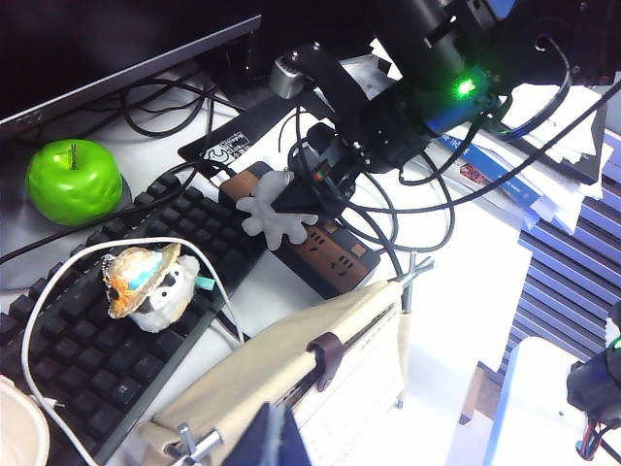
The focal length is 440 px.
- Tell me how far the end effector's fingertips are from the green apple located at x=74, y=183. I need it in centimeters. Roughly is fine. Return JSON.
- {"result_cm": 37}
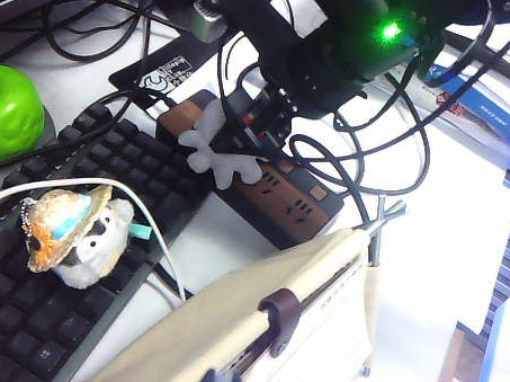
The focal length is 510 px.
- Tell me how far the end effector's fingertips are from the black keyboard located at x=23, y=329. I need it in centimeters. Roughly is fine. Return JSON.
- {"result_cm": 31}
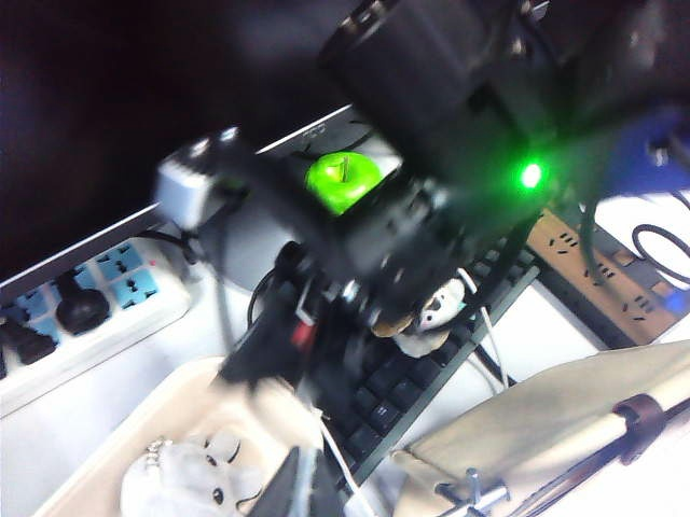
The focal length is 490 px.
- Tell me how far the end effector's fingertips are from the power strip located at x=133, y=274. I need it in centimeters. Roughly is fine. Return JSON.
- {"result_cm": 40}
